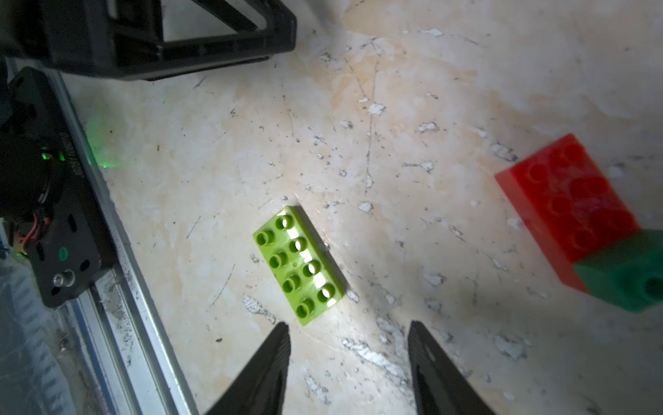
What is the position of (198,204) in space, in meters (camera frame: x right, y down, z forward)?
(-0.108, 0.002, 0.174)

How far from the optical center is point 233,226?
0.545 ft

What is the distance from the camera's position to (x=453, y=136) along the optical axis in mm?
136

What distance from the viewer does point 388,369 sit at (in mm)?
137

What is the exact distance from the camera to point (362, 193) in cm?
14.6

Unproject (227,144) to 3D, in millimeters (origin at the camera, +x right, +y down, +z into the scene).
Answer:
(-85, -39, 171)

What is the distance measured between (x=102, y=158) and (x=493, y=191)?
300 millimetres

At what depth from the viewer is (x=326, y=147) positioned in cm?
15.4

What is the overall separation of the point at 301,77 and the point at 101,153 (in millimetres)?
188

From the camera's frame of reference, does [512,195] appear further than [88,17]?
Yes

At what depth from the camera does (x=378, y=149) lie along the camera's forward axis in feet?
0.48

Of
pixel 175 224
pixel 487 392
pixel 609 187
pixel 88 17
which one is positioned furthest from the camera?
pixel 175 224

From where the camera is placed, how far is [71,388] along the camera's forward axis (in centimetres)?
18.0

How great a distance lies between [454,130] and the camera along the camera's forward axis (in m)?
0.14

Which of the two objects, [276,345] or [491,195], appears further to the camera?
[491,195]

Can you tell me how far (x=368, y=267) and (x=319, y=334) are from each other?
51 millimetres

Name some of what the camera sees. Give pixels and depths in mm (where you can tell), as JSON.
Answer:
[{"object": "lime-green brick", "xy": [300, 266], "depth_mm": 140}, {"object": "dark-green brick", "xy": [624, 277]}, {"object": "red brick", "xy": [570, 208], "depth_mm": 105}]

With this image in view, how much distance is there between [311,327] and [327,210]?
7.1 cm
